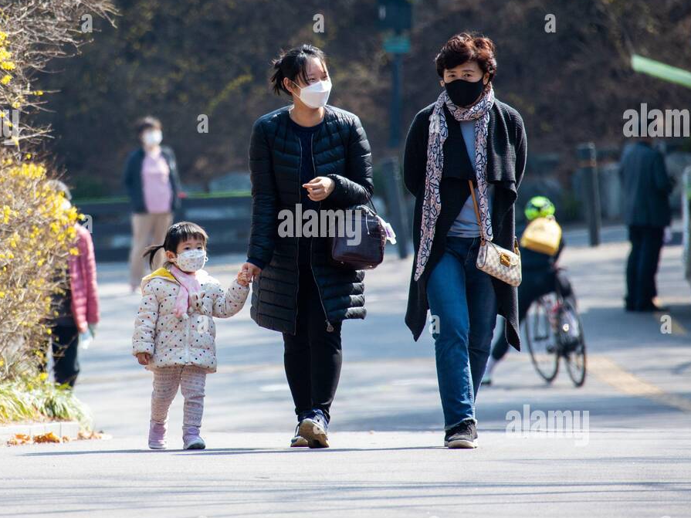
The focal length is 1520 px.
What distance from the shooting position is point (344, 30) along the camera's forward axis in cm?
3229

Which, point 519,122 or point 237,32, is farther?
point 237,32

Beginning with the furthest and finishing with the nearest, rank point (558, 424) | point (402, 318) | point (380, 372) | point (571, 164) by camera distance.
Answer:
1. point (571, 164)
2. point (402, 318)
3. point (380, 372)
4. point (558, 424)

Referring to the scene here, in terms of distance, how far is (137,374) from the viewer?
14.1 m

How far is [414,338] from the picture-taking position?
7.28 metres

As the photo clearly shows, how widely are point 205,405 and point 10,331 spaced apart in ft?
8.88

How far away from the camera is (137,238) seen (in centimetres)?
1924

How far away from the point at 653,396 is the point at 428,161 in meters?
5.66

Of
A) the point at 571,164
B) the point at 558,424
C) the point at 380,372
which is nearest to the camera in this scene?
the point at 558,424

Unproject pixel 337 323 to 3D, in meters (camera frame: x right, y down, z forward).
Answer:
(-0.04, 0.31, 7.38)

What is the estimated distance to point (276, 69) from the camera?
7.39 m

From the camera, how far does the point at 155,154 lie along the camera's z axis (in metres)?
19.0

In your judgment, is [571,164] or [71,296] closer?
[71,296]

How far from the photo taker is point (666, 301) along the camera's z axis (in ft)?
57.9

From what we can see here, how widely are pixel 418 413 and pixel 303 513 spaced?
626cm

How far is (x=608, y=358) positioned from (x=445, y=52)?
7.63m

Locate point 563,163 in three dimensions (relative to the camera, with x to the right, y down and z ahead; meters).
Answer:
(4.06, -1.79, 28.53)

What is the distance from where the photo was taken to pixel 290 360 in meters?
7.52

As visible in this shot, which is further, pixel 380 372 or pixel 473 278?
pixel 380 372

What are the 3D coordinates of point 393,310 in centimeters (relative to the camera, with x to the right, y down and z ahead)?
(54, 59, 1731)

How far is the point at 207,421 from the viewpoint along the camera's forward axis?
11.8m

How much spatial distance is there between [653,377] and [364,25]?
20.2 meters

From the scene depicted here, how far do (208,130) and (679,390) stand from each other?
1880cm
